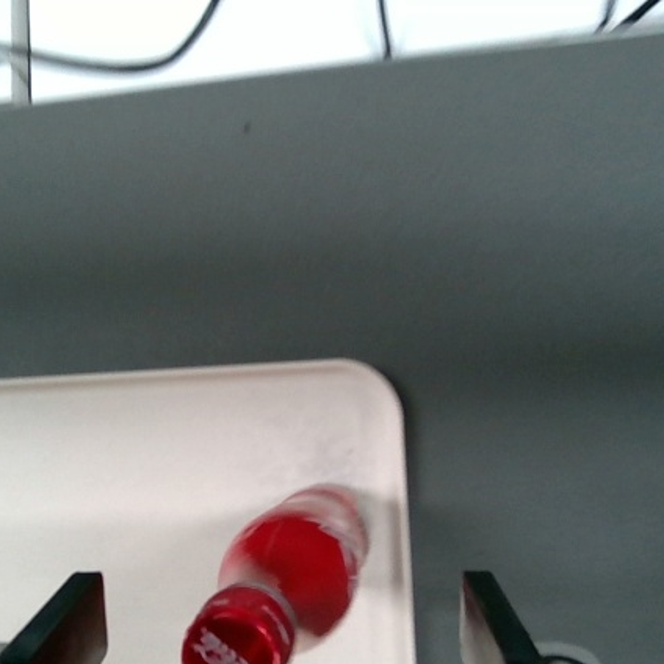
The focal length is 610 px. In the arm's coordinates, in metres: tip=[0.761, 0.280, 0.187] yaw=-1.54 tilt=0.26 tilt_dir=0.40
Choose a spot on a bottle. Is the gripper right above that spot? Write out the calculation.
Bottle: pixel (279, 642)
Where the gripper would land: (307, 540)
Error right in the image: about -0.002 m
Error up in the image: about -0.020 m
Image right, in the arm's axes = (cos(yaw), sin(yaw)) = (cos(-1.54), sin(-1.54)) = (0.031, -1.000)
Image up, in the arm's axes = (-sin(yaw), cos(yaw)) = (1.000, 0.031)
Move = error right * image right + error up * image up = -0.002 * (0.031, -1.000) + (-0.020) * (1.000, 0.031) = (-0.020, 0.001) m
New position = tip + move = (0.761, 0.280) + (-0.020, 0.001) = (0.741, 0.281) m
Distance to move = sqrt((-0.020)^2 + 0.001^2) = 0.02002 m
Lined up (within 0.02 m)? 0.02002 >= 0.02, so no
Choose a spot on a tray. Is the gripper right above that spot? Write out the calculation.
Tray: pixel (43, 487)
Where the gripper would land: (307, 540)
Error right in the image: about -0.172 m
Error up in the image: about 0.012 m
Image right, in the arm's axes = (cos(yaw), sin(yaw)) = (cos(-1.54), sin(-1.54)) = (0.031, -1.000)
Image up, in the arm's axes = (-sin(yaw), cos(yaw)) = (1.000, 0.031)
Move = error right * image right + error up * image up = -0.172 * (0.031, -1.000) + 0.012 * (1.000, 0.031) = (0.007, 0.172) m
New position = tip + move = (0.761, 0.280) + (0.007, 0.172) = (0.768, 0.452) m
Distance to move = sqrt(0.007^2 + 0.172^2) = 0.172 m
Lined up (within 0.02 m)? 0.172 >= 0.02, so no
